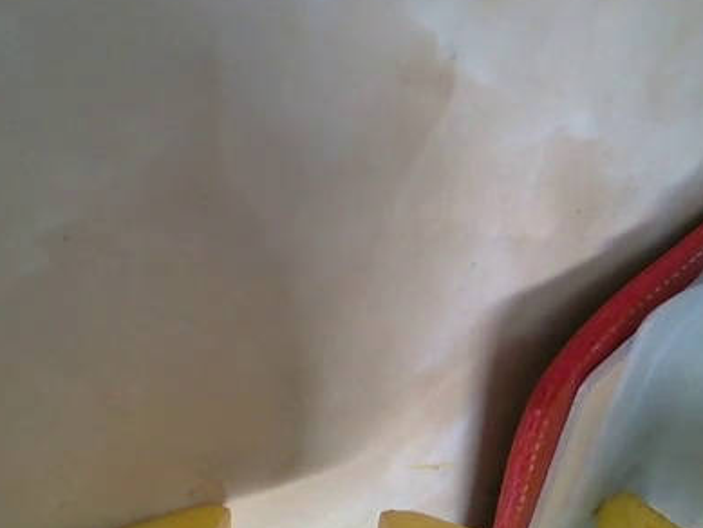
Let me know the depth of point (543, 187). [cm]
Looks like 10.5 centimetres.
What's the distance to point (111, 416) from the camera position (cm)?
That's 7.1 centimetres.
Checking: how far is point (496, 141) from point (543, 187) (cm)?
approx 1.6 centimetres
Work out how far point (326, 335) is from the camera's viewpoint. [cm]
Around 8.8 centimetres.
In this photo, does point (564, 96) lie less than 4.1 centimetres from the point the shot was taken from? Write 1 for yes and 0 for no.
0
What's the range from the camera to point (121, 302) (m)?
That's 0.066 metres.
